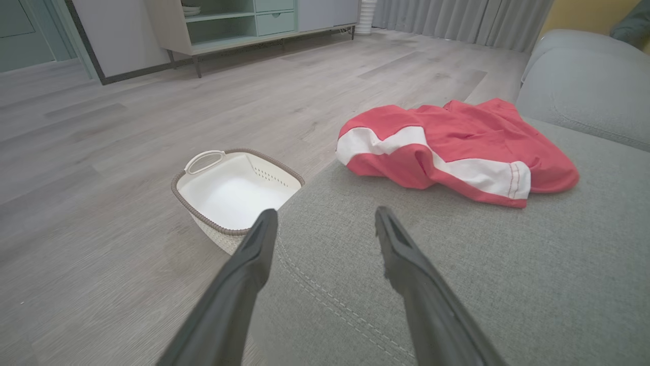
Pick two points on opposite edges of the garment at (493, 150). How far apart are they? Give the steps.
True size ~ 24.4 cm
Edge pixels: (346, 123), (575, 166)
Size in the image = sqrt((575 - 346)**2 + (166 - 123)**2) = 233 px
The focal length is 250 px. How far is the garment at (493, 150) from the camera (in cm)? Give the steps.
Distance = focal length * true size / size in the image = 250 * 24.4 / 233 = 26.2 cm
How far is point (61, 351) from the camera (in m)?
0.444
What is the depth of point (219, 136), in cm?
106.6
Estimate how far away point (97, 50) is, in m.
1.416
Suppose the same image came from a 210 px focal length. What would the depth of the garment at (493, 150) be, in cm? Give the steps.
Distance = focal length * true size / size in the image = 210 * 24.4 / 233 = 22.0 cm
